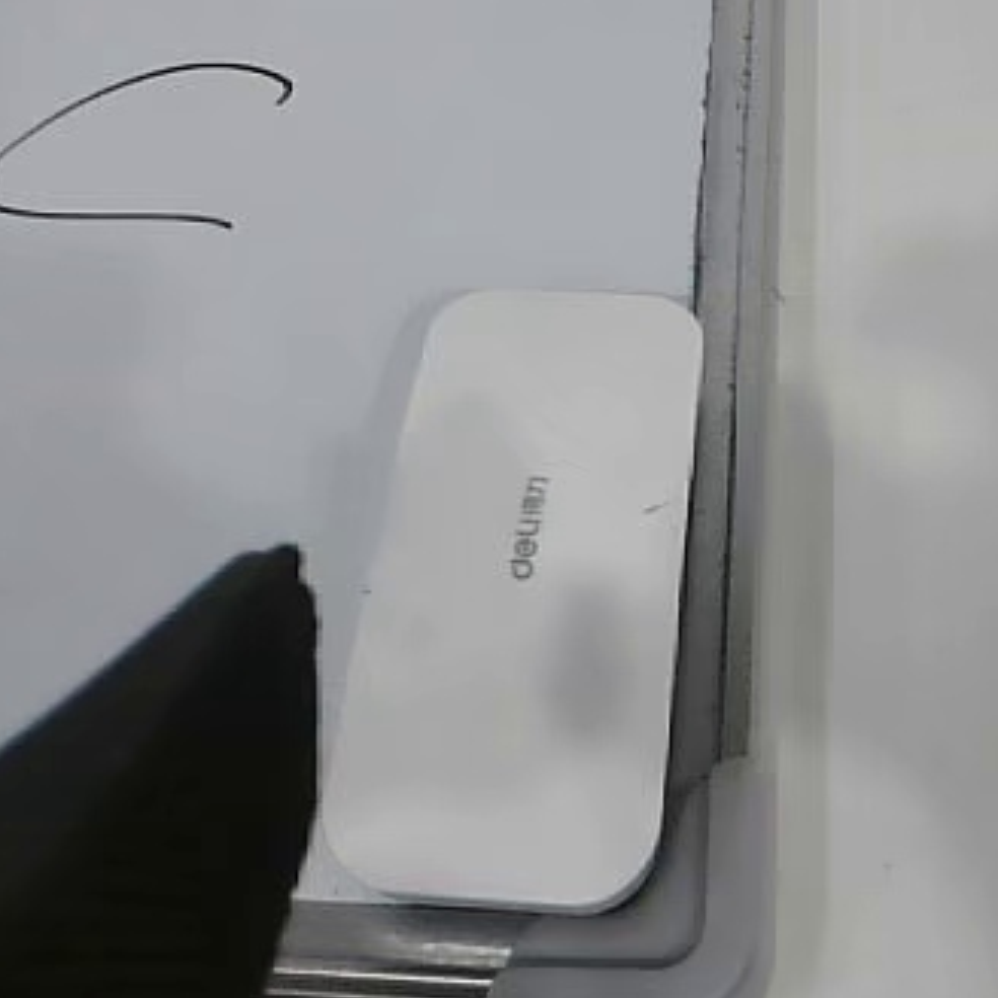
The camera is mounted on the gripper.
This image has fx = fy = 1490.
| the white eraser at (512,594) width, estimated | 2.4in |
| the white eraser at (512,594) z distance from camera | 11.1in |
